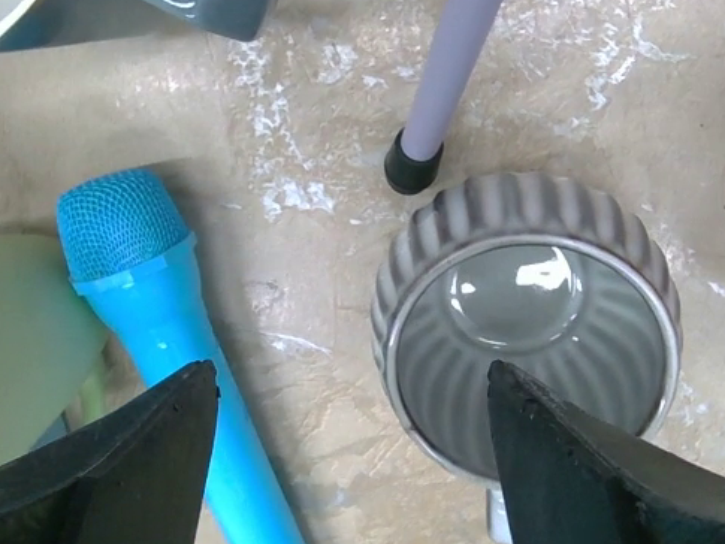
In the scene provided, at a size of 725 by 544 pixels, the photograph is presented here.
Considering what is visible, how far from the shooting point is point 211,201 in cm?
26.7

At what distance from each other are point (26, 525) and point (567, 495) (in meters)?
0.071

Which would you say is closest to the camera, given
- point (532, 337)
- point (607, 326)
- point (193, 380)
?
point (193, 380)

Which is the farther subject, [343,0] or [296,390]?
[296,390]

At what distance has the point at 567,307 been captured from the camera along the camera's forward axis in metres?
0.243

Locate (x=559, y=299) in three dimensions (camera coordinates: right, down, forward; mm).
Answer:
(74, 10, 243)

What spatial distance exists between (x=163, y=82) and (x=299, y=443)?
0.167 m

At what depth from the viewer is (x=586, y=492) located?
85 mm

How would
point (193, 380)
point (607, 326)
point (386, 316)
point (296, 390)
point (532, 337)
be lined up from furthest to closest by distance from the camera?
point (296, 390)
point (532, 337)
point (607, 326)
point (386, 316)
point (193, 380)

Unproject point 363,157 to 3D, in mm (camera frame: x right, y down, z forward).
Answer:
(0, -44, 253)

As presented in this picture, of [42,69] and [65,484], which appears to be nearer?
[65,484]

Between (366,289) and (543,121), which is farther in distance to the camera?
(366,289)

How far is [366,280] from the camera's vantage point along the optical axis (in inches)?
10.60

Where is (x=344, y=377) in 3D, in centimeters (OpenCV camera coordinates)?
(-0.8, 4.7, 28.6)

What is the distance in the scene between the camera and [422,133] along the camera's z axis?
8.13 inches

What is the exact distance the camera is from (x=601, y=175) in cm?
24.3

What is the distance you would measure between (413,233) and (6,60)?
0.599 feet

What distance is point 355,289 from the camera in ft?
0.891

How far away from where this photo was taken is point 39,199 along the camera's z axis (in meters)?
0.277

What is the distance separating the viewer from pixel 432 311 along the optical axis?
23.5 centimetres

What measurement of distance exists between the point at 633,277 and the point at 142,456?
0.449ft

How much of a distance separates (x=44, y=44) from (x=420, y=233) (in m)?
0.114

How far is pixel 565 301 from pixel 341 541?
167 mm
